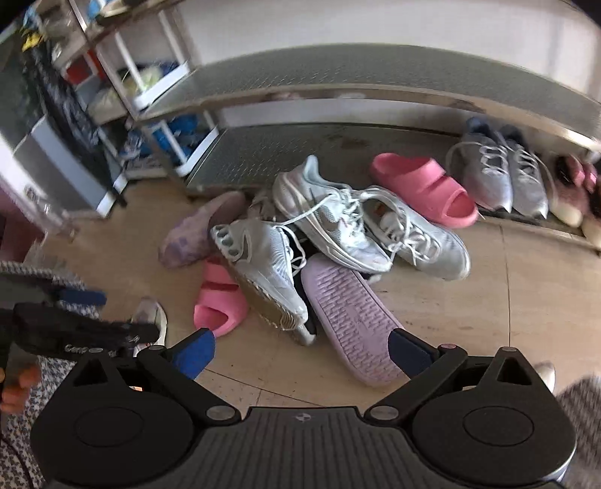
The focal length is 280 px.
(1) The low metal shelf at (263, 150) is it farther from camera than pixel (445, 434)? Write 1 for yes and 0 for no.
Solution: 1
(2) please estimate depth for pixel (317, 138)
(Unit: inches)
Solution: 28.4 inches
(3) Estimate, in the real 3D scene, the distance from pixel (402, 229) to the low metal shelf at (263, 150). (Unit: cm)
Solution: 49.2 centimeters
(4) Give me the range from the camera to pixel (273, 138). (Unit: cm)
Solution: 75.9 centimeters
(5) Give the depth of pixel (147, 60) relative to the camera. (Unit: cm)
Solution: 60.3 centimeters
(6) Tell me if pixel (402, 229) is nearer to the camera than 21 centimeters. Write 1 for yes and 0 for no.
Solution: 0
